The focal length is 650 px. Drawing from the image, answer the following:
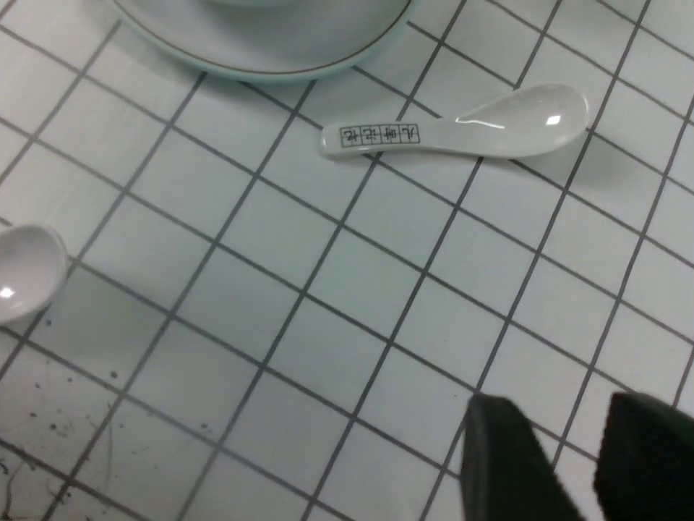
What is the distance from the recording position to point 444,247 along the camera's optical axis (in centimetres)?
33.4

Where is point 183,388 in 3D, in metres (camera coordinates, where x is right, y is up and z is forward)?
(-0.073, -0.057, 0.290)

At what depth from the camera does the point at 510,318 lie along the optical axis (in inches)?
13.10

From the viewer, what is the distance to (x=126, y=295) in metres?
0.29

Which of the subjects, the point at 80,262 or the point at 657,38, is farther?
the point at 657,38

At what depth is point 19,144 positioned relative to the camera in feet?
0.98

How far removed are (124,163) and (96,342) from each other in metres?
0.09

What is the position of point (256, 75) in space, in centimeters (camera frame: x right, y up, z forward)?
(-4.3, 8.8, 31.4)

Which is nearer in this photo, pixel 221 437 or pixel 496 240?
pixel 221 437

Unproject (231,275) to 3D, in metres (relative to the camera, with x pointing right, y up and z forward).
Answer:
(-0.054, -0.007, 0.307)

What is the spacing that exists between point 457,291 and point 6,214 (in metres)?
0.21

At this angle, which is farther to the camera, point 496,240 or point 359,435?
point 496,240

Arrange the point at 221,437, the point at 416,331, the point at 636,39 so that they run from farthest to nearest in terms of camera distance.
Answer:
1. the point at 636,39
2. the point at 416,331
3. the point at 221,437

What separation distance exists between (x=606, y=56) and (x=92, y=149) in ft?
0.94

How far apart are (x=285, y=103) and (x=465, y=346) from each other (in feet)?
0.50

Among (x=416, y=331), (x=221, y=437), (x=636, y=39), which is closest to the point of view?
(x=221, y=437)

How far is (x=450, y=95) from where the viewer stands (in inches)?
14.04

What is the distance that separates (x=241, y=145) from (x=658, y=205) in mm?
229

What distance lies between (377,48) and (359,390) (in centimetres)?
17.0

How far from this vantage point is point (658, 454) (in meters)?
0.09

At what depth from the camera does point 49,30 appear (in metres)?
0.32

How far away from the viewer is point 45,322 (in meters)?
0.28

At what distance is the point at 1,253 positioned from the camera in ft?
0.94
